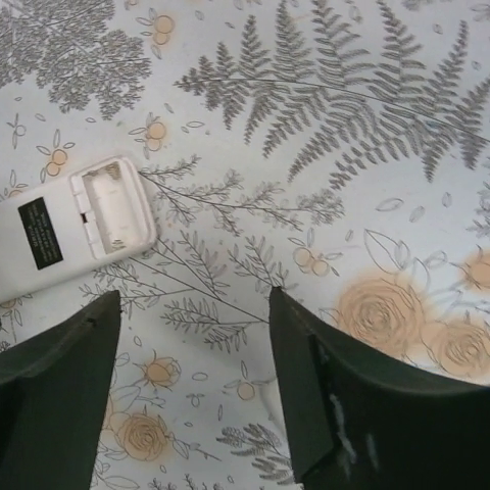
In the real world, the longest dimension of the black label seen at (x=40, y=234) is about 4 centimetres.
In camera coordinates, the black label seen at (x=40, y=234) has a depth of 22 centimetres.
